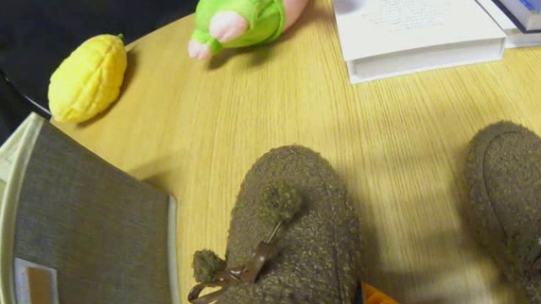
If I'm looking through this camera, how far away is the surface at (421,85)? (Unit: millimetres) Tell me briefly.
The surface at (421,85) appears at a camera distance of 264 millimetres.
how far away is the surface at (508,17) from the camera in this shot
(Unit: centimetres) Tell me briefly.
The range from the camera to the surface at (508,17) is 22.4 centimetres.
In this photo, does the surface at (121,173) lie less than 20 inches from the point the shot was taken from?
yep
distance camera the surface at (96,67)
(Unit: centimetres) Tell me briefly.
From the lens, the surface at (96,67) is about 42.6 centimetres away.
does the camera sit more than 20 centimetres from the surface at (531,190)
nope
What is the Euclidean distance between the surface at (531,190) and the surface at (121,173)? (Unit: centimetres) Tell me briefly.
The surface at (531,190) and the surface at (121,173) sit about 29.9 centimetres from each other.
